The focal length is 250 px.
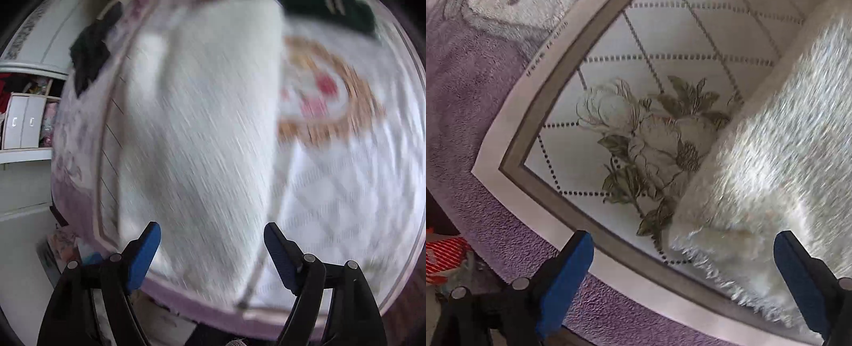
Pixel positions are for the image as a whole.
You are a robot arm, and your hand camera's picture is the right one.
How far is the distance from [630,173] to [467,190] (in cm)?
13.0

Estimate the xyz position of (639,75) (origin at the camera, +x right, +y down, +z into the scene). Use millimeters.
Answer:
(-1, -60, 144)

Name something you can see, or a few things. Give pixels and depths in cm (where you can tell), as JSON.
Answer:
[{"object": "fluffy white garment", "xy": [832, 132]}, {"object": "bed cover", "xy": [664, 23], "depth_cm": 14.1}]

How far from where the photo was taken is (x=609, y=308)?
14.7 cm

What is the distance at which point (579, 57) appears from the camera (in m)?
0.147

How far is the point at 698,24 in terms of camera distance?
0.139 metres

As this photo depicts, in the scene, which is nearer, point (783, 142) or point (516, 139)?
point (783, 142)

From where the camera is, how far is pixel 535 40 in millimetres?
152

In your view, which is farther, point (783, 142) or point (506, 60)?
point (506, 60)

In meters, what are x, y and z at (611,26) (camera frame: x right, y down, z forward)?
(-0.022, -0.098, 0.145)

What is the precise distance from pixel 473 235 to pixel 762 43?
256 millimetres

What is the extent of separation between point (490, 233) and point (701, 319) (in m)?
0.160

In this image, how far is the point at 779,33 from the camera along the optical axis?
135 millimetres

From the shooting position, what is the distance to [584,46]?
147mm

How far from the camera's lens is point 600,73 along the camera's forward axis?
0.480 feet

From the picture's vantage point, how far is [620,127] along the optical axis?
0.481 ft

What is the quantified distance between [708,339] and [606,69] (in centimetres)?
19.5

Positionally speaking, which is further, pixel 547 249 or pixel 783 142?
pixel 547 249
